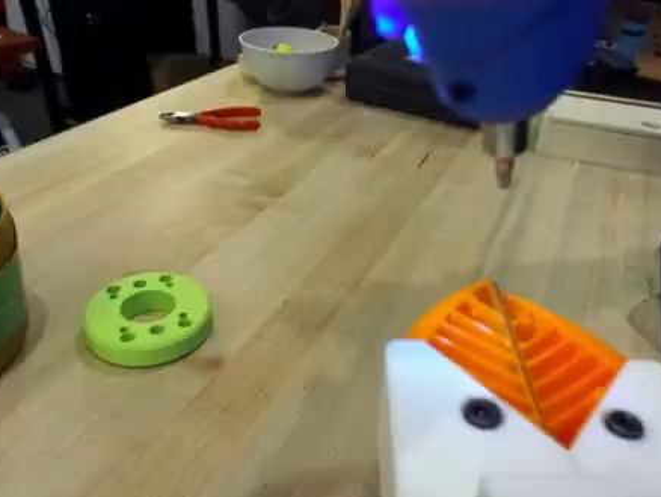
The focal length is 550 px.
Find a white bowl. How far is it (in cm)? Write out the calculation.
Position in the image: (295, 70)
Endpoints: (242, 59), (337, 59)
Size in pixels = 337 - 242 = 95 px
Physical size ≈ 14.3 cm
Distance = focal length · physical size / size in pixels = 550 · 14.3 / 95 = 82.8 cm
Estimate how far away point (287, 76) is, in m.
0.814
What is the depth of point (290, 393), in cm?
36.8
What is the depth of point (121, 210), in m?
0.544
